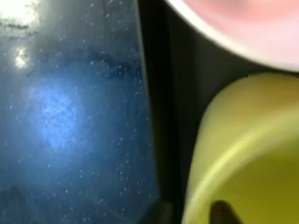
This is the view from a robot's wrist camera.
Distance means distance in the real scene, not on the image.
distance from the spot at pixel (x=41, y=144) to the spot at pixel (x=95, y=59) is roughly five centimetres
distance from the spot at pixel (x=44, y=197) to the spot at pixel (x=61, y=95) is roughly five centimetres
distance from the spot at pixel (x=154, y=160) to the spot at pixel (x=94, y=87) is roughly four centimetres
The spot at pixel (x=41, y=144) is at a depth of sixteen centimetres.
